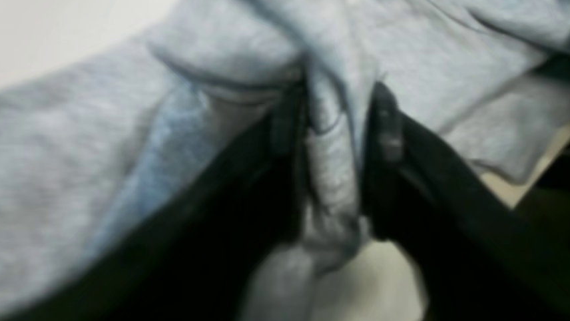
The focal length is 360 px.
The spot at column 50, row 39 sits 13.7 cm from the camera.
The spot at column 84, row 43 has a depth from the camera of 13.8 cm.
A straight line from the spot at column 84, row 43 to the spot at column 42, row 6 would be 1.8 cm long.
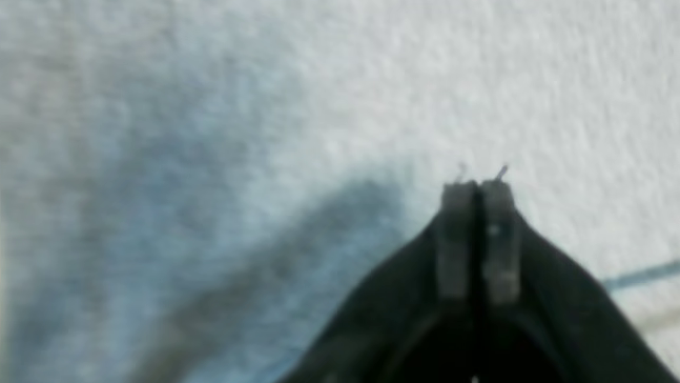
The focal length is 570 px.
The spot at column 232, row 297 sits 17.8 cm from the camera.
The spot at column 300, row 296 has a depth from the camera of 17.7 cm.
A straight line from the spot at column 375, row 137 to the spot at column 383, row 8 would be 4.1 cm long.
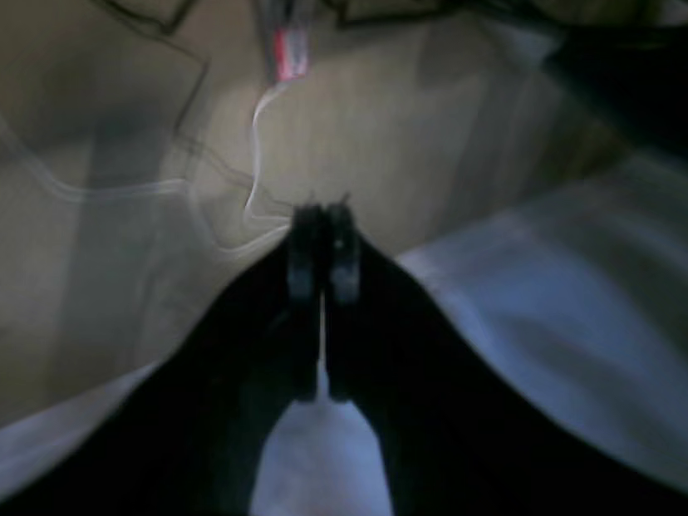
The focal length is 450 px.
The spot at column 393, row 52 sits 83.5 cm from the camera.
The spot at column 45, row 164 has a depth from the camera of 68.8 cm.
A straight line from the spot at column 454, row 271 to the spot at column 553, row 136 would be 43.6 cm long.
